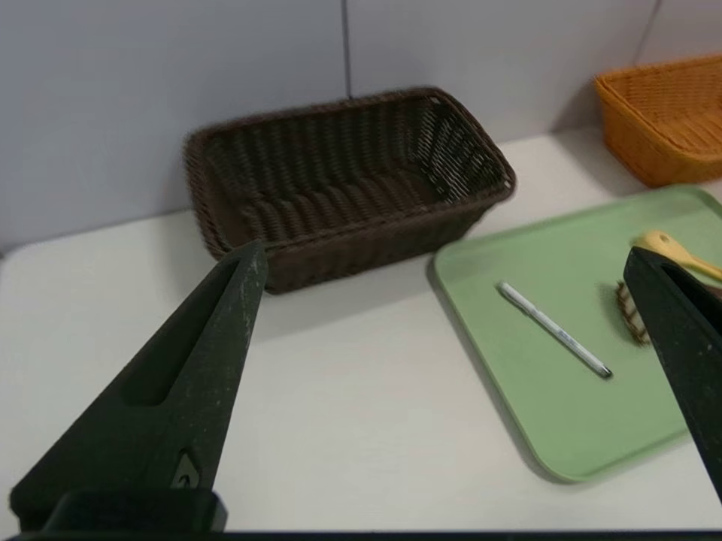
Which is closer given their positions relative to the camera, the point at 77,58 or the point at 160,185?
the point at 77,58

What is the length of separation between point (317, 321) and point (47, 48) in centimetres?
33.2

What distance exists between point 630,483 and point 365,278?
306 millimetres

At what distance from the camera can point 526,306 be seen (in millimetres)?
473

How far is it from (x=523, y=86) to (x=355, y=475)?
19.98 inches

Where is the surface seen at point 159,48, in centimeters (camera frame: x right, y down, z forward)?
(-18.3, -20.4, 46.3)

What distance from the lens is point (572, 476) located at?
36.8cm

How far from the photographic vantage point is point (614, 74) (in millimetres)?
621

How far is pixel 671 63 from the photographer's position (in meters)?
0.634

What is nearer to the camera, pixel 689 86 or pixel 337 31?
pixel 337 31

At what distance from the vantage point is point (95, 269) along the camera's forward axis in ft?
1.772

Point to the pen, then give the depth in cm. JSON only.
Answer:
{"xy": [554, 329], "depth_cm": 45.3}

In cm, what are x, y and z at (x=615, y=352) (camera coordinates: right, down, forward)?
(24.3, 7.9, 44.0)

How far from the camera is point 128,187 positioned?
0.553 metres

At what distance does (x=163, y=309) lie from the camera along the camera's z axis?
1.647ft

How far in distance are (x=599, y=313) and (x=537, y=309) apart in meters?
0.065

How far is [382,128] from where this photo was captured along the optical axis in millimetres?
571

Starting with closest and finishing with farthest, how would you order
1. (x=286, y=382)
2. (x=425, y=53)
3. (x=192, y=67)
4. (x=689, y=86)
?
(x=286, y=382), (x=192, y=67), (x=425, y=53), (x=689, y=86)
